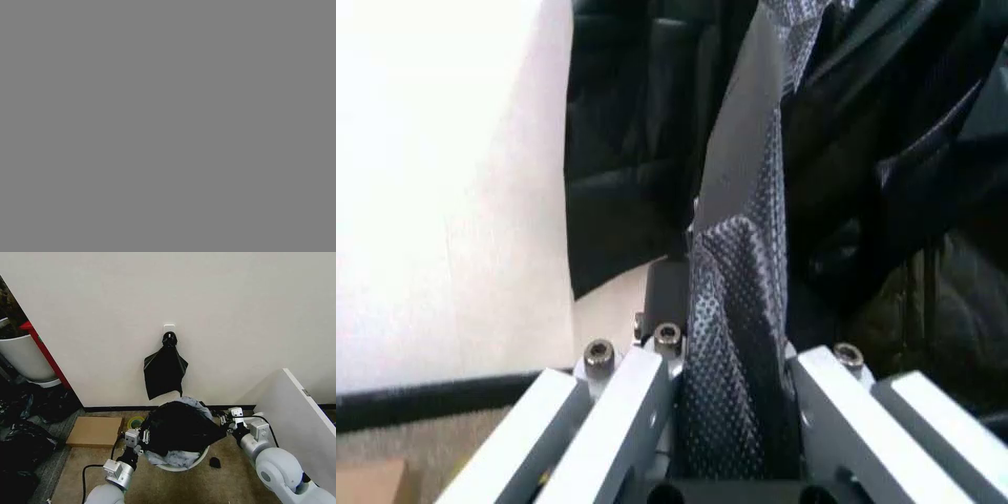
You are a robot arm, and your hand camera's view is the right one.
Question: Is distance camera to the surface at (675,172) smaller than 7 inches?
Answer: no

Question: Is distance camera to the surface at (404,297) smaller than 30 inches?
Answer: yes

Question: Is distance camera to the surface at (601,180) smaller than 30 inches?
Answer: yes

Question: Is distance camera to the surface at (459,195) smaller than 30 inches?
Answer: yes

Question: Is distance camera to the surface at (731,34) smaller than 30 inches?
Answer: yes

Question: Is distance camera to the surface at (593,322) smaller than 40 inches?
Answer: yes

